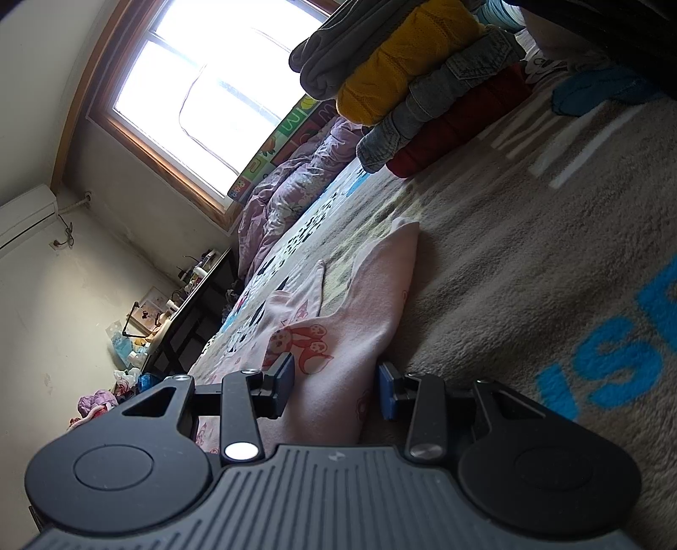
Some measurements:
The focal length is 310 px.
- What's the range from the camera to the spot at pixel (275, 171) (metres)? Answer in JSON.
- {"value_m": 1.588}
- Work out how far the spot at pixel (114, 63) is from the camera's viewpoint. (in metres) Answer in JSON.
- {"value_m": 1.355}
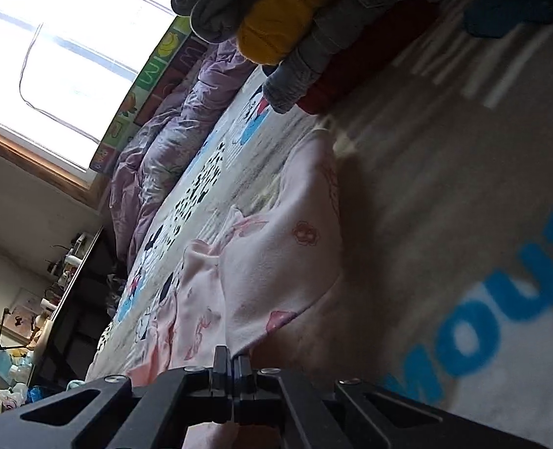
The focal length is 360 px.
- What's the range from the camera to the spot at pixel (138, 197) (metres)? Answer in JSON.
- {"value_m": 1.528}
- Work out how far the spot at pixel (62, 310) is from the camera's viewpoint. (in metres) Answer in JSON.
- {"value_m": 1.421}
